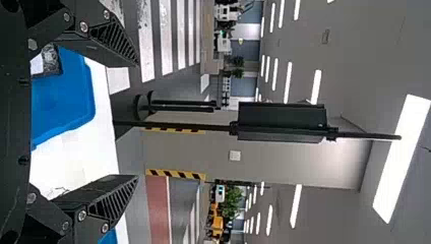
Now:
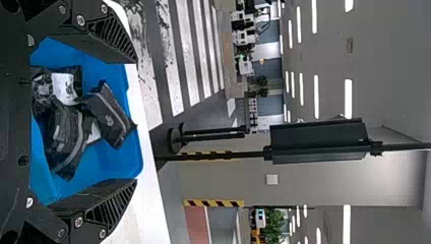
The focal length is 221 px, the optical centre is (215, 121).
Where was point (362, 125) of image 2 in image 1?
[324, 111]
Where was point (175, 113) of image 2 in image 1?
[144, 79]
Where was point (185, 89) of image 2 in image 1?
[158, 57]
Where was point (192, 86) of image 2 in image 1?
[166, 55]
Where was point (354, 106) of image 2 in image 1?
[320, 96]
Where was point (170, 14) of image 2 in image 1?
out of view
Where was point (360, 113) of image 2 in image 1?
[323, 101]
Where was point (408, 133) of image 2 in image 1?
[359, 124]
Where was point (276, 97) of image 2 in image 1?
[251, 79]
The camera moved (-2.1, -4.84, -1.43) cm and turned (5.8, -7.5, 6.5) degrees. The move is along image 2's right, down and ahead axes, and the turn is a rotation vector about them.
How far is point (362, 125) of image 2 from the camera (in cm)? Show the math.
Match in image 1: (324, 111)
Lens distortion: small
Without the rotation = (324, 111) rotated by (-5.8, 7.5, -6.5) degrees = (362, 119)
Shift in y = 119 - 125 = -6 px, too small to triangulate
Depth by eye ≈ 165.6 cm
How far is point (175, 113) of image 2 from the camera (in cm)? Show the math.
Match in image 1: (144, 79)
Lens distortion: small
Without the rotation = (144, 79) rotated by (-5.8, 7.5, -6.5) degrees = (173, 109)
Shift in y = 109 - 113 = -4 px, too small to triangulate
Depth by eye ≈ 287.6 cm
